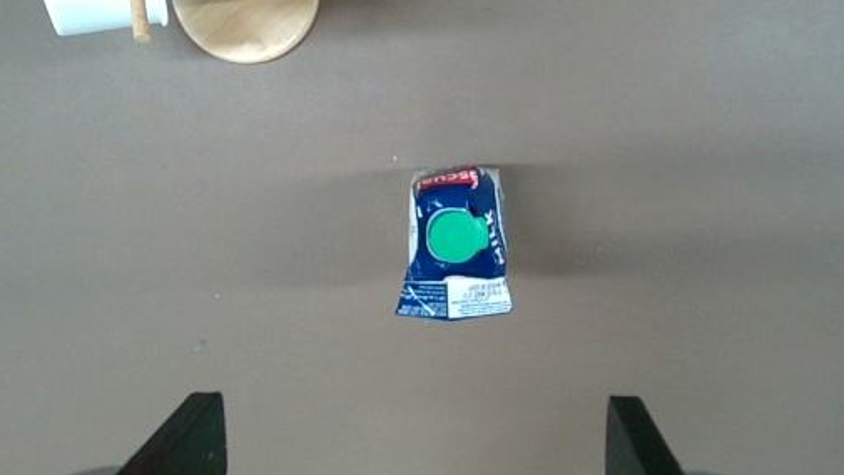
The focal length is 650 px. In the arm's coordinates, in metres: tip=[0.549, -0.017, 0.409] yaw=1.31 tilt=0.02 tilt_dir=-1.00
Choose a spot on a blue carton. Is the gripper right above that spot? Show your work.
Blue carton: at (457, 273)
Spot straight below the gripper: (444, 256)
Error right in the picture ≈ 0.007 m
Error up in the picture ≈ -0.011 m
Picture right, in the arm's axes = (cos(yaw), sin(yaw)) = (cos(1.31), sin(1.31)) = (0.258, 0.966)
Picture up, in the arm's axes = (-sin(yaw), cos(yaw)) = (-0.966, 0.258)
Move = error right × picture right + error up × picture up = 0.007 × (0.258, 0.966) + (-0.011) × (-0.966, 0.258) = (0.012, 0.004) m
Target = tip + move = (0.549, -0.017) + (0.012, 0.004) = (0.561, -0.013) m
Distance to move = √(0.012² + 0.004²) = 0.013 m
Lined up (within 0.02 m)? 0.013 < 0.02, so yes
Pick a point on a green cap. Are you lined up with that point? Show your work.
Green cap: at (457, 233)
Spot straight below the gripper: (444, 256)
Error right in the picture ≈ 0.008 m
Error up in the picture ≈ 0.013 m
Picture right, in the arm's axes = (cos(yaw), sin(yaw)) = (cos(1.31), sin(1.31)) = (0.258, 0.966)
Picture up, in the arm's axes = (-sin(yaw), cos(yaw)) = (-0.966, 0.258)
Move = error right × picture right + error up × picture up = 0.008 × (0.258, 0.966) + 0.013 × (-0.966, 0.258) = (-0.010, 0.011) m
Target = tip + move = (0.549, -0.017) + (-0.010, 0.011) = (0.539, -0.006) m
Distance to move = √((-0.010)² + 0.011²) = 0.015 m
Lined up (within 0.02 m)? 0.015 < 0.02, so yes
